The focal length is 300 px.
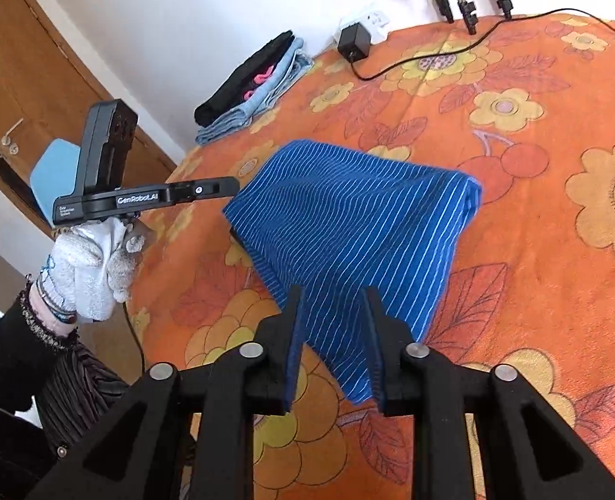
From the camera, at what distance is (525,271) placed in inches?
5.01

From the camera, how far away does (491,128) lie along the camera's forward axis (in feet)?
0.620

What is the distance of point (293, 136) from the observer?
363mm

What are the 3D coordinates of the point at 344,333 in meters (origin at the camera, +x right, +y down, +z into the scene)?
(0.018, 0.042, 0.144)

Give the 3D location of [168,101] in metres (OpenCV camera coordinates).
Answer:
(-0.720, -0.720, 1.233)

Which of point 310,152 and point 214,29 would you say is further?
point 214,29

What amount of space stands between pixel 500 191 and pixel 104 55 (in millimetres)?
1916

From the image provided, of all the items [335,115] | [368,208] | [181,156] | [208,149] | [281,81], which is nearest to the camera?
[368,208]

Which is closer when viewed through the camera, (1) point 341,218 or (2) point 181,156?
(1) point 341,218

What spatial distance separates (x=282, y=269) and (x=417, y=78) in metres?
0.271

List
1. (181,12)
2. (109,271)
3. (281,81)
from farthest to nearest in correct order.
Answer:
(181,12)
(281,81)
(109,271)

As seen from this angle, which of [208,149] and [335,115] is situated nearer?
[335,115]

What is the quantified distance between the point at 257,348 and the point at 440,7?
52.8cm

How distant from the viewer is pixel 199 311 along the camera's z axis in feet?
0.873

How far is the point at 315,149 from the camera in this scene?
0.252 meters

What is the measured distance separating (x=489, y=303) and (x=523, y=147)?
0.407 feet

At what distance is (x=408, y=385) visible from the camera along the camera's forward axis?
0.231 feet

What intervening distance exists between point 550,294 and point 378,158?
149 mm

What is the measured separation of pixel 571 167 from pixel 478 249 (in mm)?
94

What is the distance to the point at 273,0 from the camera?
0.480m

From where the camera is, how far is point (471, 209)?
0.149 meters

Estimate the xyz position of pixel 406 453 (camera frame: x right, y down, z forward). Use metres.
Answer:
(0.045, 0.102, 0.114)

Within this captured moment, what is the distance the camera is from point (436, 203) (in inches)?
5.54
